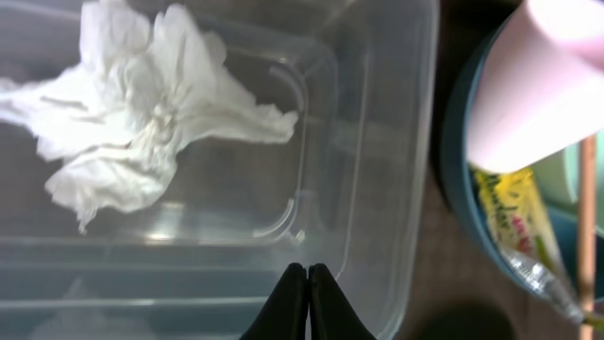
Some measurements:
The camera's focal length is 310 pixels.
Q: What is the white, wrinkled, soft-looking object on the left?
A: It is a crumpled tissue.
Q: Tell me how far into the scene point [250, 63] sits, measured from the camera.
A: 18.3 centimetres
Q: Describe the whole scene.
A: A clear plastic container with a crumpled white tissue inside fills most of the view. To its right is a blue container holding a pale pink object, something with a shiny yellow surface and other items. The dark tips of a gripper show at the bottom edge.
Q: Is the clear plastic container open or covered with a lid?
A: The clear plastic container is open.
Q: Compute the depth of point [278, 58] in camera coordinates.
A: 18.8 centimetres
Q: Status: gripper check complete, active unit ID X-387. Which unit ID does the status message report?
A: X-387
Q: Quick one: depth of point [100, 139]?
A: 13.7 centimetres
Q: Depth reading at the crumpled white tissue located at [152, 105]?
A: 13.8 centimetres
